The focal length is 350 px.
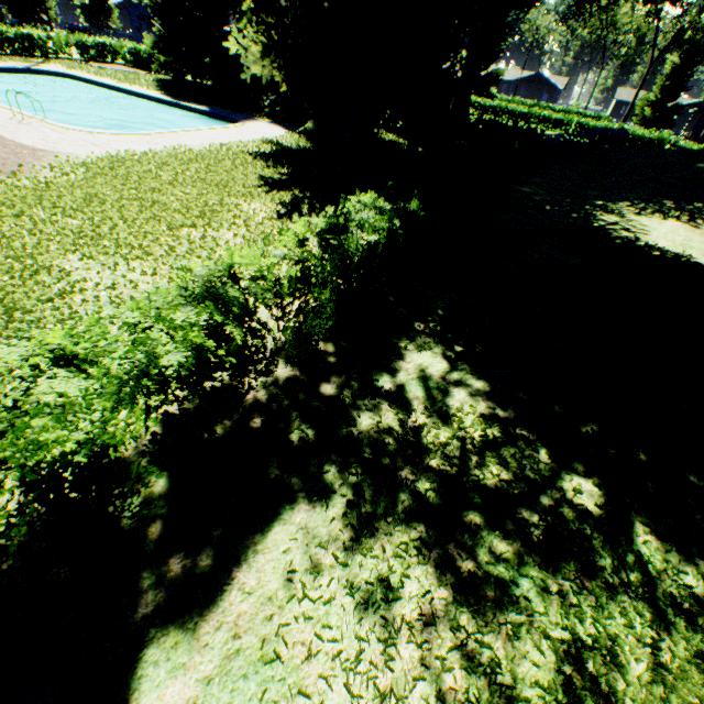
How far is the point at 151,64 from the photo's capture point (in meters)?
34.9

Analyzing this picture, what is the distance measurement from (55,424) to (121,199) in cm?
977

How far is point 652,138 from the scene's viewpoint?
118 ft

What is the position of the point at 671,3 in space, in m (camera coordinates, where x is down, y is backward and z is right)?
(-40.37, -40.81, 37.05)

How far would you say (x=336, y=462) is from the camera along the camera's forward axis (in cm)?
438

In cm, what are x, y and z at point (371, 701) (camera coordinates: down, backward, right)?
(265, -267, 15)

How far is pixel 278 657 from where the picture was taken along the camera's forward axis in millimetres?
2846

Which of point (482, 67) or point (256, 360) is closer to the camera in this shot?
point (256, 360)

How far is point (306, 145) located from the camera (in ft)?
61.0

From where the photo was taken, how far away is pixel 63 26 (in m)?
67.8

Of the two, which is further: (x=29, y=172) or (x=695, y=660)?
(x=29, y=172)

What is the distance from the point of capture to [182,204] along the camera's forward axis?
1016 centimetres

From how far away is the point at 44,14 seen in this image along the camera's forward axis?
49.0m

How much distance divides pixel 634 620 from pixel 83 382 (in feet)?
17.0

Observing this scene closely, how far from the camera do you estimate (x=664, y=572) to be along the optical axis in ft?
11.4

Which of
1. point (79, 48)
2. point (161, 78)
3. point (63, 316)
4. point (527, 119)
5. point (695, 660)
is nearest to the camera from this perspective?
point (695, 660)

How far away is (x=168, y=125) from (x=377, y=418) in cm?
2899

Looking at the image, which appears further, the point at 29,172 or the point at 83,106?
the point at 83,106

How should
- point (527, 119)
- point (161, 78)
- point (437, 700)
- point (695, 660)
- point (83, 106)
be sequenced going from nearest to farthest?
1. point (437, 700)
2. point (695, 660)
3. point (83, 106)
4. point (161, 78)
5. point (527, 119)

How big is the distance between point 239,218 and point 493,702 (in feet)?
35.1

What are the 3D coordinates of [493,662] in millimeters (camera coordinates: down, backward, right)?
(2440, -2764, 1110)

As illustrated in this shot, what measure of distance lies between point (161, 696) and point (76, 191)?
11.7 m

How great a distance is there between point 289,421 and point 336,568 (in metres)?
1.93
